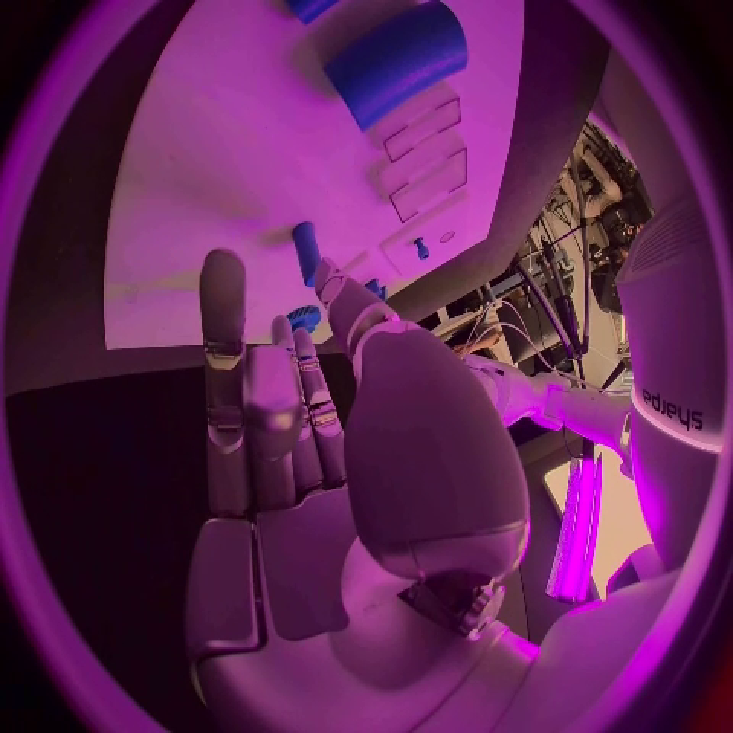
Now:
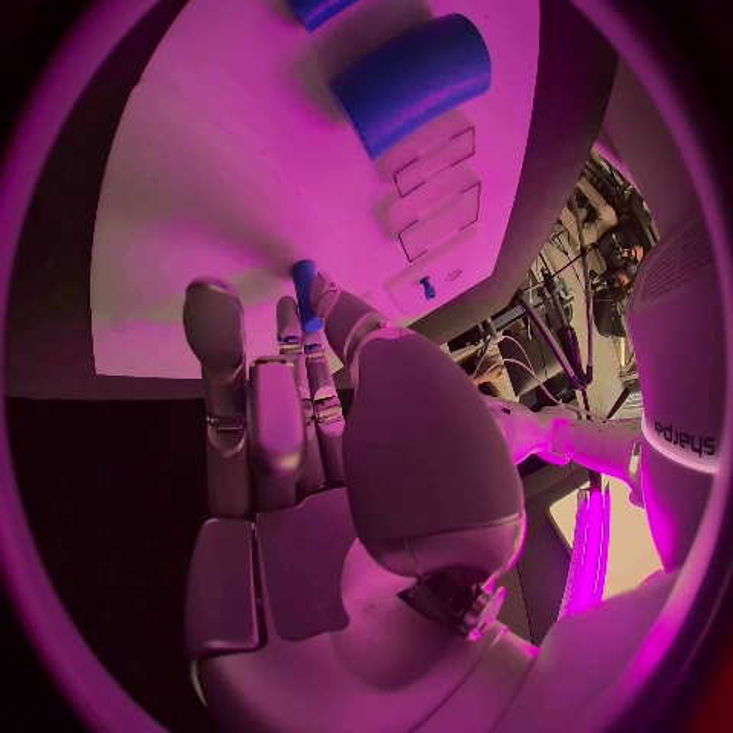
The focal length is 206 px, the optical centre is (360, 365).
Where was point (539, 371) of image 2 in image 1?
[537, 340]
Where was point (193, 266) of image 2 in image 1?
[204, 235]
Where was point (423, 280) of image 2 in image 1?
[417, 240]
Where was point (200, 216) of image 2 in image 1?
[210, 187]
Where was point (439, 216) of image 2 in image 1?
[428, 179]
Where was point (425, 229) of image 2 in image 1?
[415, 192]
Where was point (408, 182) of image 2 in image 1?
[398, 148]
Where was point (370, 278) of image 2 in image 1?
[365, 239]
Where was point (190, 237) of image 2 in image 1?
[200, 207]
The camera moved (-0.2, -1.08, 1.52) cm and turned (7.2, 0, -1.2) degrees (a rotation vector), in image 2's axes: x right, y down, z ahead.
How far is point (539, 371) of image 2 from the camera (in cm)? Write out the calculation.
Match in image 1: (537, 340)
Lens distortion: too large to triangulate
Depth: about 112.2 cm
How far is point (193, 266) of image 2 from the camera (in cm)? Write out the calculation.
Match in image 1: (204, 235)
Lens distortion: too large to triangulate
Depth: about 9.5 cm
